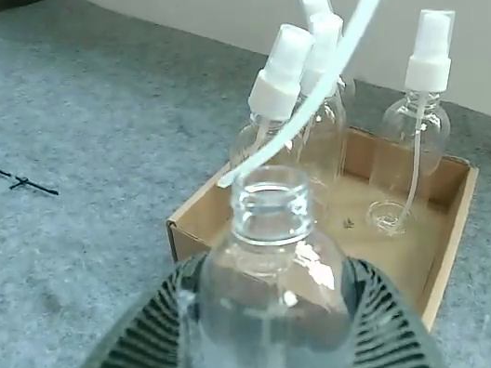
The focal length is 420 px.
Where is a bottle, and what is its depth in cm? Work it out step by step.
Position in the image: (276, 296)
Endpoints: (199, 287), (353, 287)
Apparent size = 353 − 199 = 154 px
Actual size ≈ 4.0 cm
Depth = focal length × actual size / apparent size = 420 × 4.0 / 154 = 10.9 cm
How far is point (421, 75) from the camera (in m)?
0.23
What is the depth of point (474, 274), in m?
0.27
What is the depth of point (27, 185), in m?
0.32
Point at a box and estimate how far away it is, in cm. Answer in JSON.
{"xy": [419, 264], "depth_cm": 27.5}
